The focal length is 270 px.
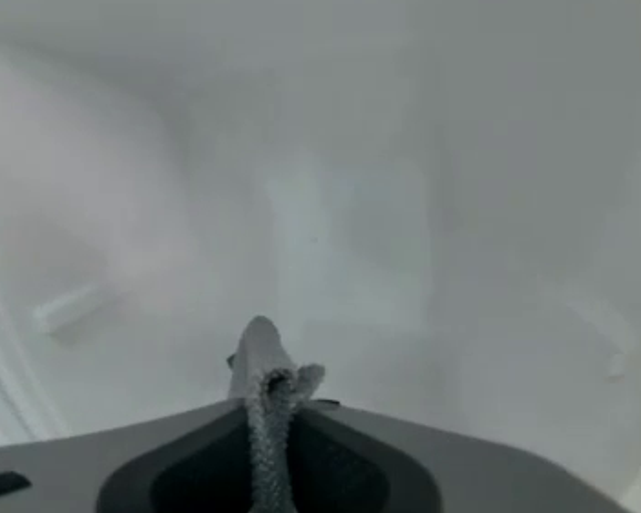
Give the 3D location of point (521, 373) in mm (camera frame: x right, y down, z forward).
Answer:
(175, 97, 206)

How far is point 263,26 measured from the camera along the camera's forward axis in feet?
0.526

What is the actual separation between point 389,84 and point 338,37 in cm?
4.8

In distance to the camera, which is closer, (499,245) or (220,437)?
(220,437)

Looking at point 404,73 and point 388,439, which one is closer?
point 388,439

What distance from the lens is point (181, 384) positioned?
21.8cm

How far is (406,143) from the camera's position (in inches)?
7.14

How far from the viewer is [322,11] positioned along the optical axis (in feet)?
0.515

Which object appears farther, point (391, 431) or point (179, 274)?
point (179, 274)

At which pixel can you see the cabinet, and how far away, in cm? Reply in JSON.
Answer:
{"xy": [331, 128], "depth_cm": 18.2}

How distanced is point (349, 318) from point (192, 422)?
0.155m

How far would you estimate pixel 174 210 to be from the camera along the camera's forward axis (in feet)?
0.651

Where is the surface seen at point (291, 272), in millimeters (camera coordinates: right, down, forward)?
(-22, 12, 207)

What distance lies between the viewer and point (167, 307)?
21.2 centimetres

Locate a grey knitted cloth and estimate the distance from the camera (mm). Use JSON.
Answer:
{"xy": [267, 502], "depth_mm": 81}

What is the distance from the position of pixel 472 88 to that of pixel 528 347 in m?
0.203

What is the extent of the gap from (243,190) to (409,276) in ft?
0.450

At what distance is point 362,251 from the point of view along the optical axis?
7.89 inches

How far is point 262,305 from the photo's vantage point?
21.4cm
